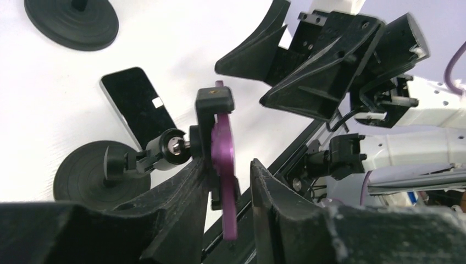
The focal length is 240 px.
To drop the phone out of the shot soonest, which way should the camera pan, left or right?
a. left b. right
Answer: b. right
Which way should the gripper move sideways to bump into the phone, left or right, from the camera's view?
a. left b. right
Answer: a. left
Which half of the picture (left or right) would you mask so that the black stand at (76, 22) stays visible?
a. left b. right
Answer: b. right
